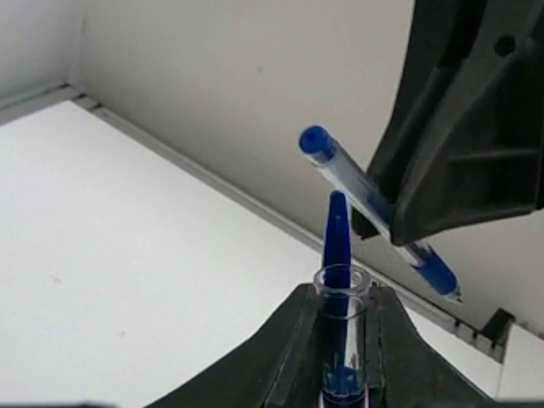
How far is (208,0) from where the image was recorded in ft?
2.928

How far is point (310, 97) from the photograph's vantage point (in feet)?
2.918

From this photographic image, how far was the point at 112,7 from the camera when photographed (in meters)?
0.962

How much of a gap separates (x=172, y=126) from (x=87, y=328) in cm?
43.2

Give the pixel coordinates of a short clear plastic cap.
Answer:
(344,348)

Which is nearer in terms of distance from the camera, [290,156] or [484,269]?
[484,269]

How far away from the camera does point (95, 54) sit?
101.3 cm

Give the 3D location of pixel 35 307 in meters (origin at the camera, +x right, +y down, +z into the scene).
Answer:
(-0.223, 0.099, 0.650)

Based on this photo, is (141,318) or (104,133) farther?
(104,133)

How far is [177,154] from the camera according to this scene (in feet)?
3.142

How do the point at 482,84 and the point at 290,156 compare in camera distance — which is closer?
the point at 482,84

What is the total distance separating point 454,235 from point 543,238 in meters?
0.121

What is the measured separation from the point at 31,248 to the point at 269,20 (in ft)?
1.349

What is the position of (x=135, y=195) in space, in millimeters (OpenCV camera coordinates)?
(-166, -10, 831)

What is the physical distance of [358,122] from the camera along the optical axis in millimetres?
875

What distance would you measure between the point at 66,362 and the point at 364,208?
48.5 centimetres

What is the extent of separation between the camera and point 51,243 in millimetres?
722

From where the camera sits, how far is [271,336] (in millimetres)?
109
